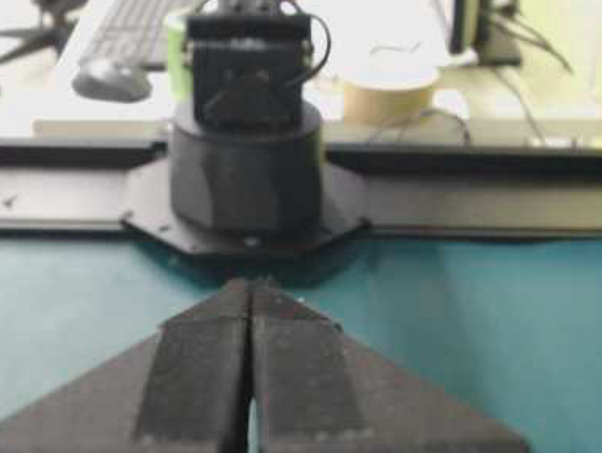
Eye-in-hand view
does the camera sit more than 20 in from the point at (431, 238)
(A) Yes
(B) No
A
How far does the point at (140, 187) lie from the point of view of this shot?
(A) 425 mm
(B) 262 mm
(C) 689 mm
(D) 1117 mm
C
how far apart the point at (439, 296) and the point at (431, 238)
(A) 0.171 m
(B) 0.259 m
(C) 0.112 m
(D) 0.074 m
D
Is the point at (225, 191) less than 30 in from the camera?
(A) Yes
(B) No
A
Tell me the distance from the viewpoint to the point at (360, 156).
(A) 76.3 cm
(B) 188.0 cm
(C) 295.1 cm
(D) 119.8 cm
A
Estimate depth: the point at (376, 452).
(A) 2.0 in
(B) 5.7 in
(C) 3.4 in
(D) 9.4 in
C
